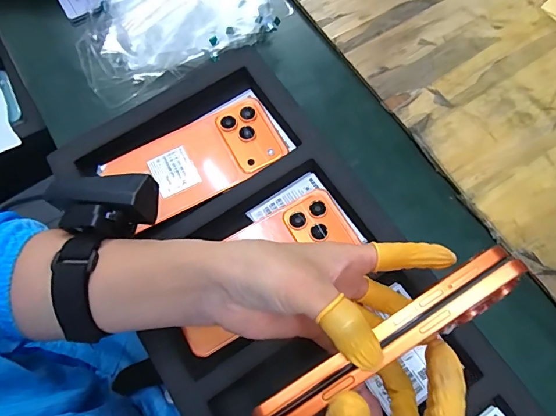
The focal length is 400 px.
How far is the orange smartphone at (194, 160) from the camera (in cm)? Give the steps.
Edge pixels: (104, 175), (257, 99)
Actual size across the line of sight ≈ 15.7 cm
Size in pixels = √((257 - 104)² + (175 - 99)²) = 171 px
Distance = focal length · actual size / size in pixels = 400 · 15.7 / 171 = 36.7 cm
